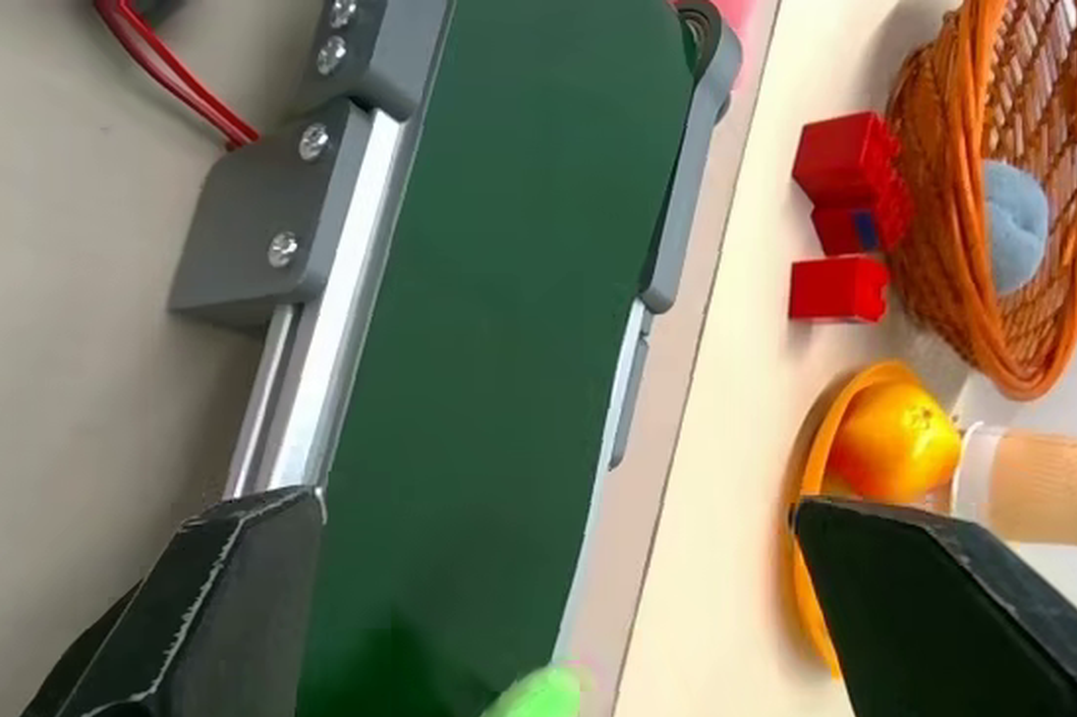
[request] Checking: how far is the orange plate from my camera right now in inches? Tell me briefly.
[reply] Around 17.0 in.
[request] Not the length, the width: how wide is the toy @ (834, 289) in inches? Tell me briefly.
[reply] 1.1 in, roughly.
[request] How far are the toy @ (834, 289) and the orange plate @ (885, 372) from each other in inches? Tell me briefly.
[reply] Looks like 3.3 in.
[request] Say the depth of the toy @ (834, 289). Report lengths in inches. Tell me briefly.
[reply] Roughly 14.8 in.
